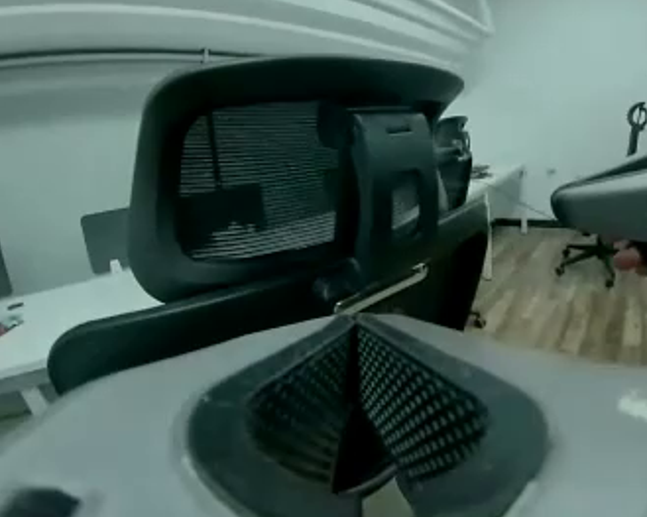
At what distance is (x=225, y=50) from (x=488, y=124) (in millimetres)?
2556

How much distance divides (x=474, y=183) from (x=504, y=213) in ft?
4.101

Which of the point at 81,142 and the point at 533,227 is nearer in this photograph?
the point at 81,142

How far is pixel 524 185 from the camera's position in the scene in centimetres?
250.9

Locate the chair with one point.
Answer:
(278, 185)

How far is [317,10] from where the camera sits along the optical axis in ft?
4.265

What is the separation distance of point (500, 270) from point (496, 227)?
923 millimetres

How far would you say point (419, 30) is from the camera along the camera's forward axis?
1841 millimetres

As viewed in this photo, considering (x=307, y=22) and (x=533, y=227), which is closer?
(x=307, y=22)

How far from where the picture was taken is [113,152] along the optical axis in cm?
117.7

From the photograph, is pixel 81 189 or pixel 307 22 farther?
pixel 307 22

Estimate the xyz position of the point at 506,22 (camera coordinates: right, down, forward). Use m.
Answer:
(1.802, -2.190, 1.956)

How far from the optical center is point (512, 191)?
2.605 m

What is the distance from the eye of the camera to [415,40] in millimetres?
1856

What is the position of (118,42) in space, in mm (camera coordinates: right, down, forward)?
(-985, -928, 984)

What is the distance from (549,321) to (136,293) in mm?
1941

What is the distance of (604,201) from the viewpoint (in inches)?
5.04

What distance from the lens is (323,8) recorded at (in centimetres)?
131.5
